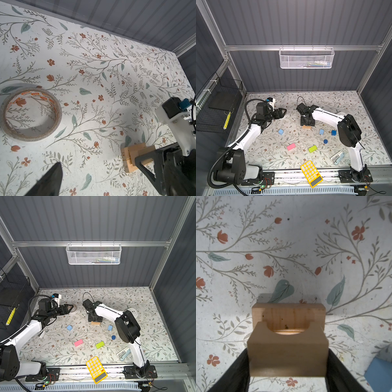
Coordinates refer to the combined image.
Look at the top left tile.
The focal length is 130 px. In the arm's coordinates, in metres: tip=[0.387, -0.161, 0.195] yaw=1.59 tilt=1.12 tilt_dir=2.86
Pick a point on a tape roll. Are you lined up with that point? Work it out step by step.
Tape roll: at (31, 137)
Spot straight below the gripper: (56, 179)
Error right in the image: about -0.055 m
Error up in the image: about 0.051 m
Image right, in the arm's axes = (cos(yaw), sin(yaw)) = (cos(1.59), sin(1.59)) = (-0.019, 1.000)
Image up, in the arm's axes = (-sin(yaw), cos(yaw)) = (-1.000, -0.019)
Move = error right * image right + error up * image up = -0.055 * (-0.019, 1.000) + 0.051 * (-1.000, -0.019) = (-0.050, -0.056) m
Target = tip + move = (0.387, -0.161) + (-0.050, -0.056) = (0.337, -0.217) m
Length of the move = sqrt((-0.050)^2 + (-0.056)^2) = 0.075 m
Lined up (within 0.02 m)? 0.075 >= 0.02, so no
